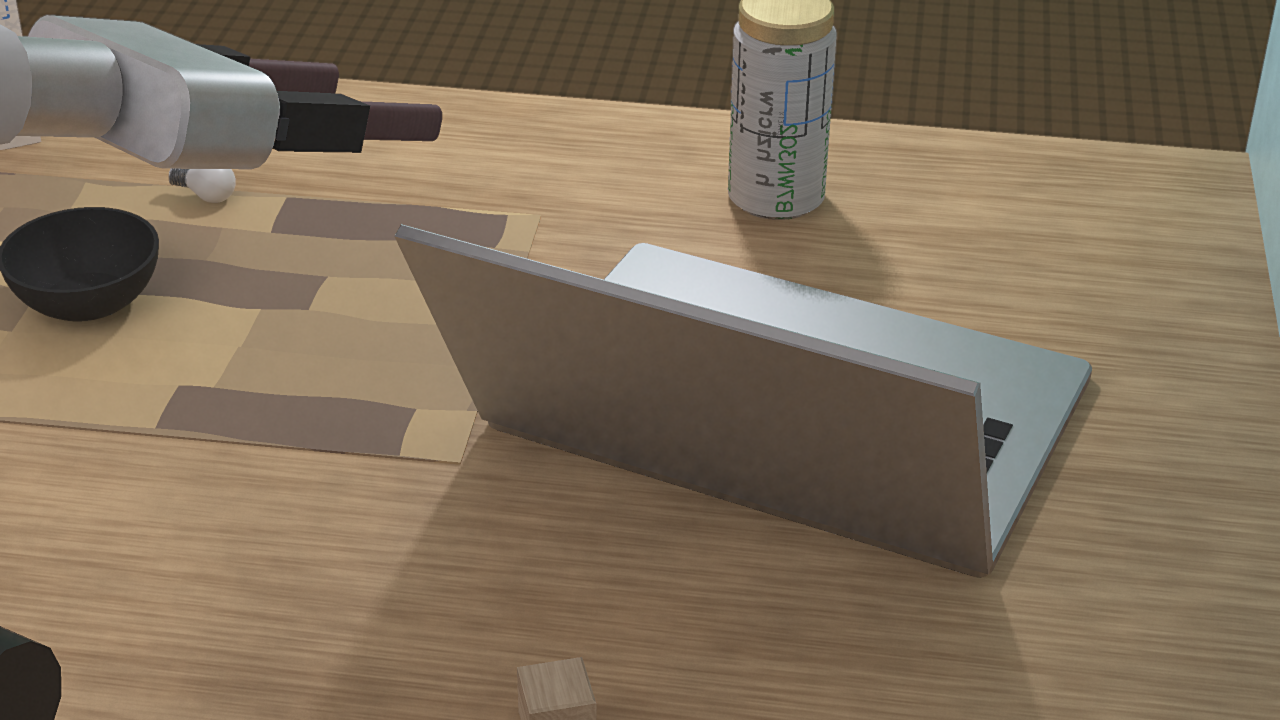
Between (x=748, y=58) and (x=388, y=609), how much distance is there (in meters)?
0.470

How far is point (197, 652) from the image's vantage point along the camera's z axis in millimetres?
1101

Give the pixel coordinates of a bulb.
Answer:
[205, 182]

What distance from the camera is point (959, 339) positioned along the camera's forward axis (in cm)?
131.9

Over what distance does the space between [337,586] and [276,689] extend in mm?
82

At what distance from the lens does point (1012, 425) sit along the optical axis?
4.086ft

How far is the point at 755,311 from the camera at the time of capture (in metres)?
1.342

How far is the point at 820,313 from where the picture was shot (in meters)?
1.341

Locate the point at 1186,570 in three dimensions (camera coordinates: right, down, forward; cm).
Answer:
(30.3, 11.7, 116.1)

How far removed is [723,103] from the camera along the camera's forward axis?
9.722ft

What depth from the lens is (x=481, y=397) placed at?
1.226 m

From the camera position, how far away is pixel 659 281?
136.9 cm

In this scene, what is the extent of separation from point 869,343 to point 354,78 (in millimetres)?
1830

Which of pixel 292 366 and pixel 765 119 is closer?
pixel 292 366

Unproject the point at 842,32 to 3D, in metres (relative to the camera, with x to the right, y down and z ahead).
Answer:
(0.304, -0.492, 3.145)

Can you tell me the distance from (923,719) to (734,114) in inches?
19.99

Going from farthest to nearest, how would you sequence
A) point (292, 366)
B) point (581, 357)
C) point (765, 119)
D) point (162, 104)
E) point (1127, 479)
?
point (765, 119), point (292, 366), point (1127, 479), point (581, 357), point (162, 104)

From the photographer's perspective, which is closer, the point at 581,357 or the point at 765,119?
the point at 581,357

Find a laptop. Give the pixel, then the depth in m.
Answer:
(759, 391), 1.071 m
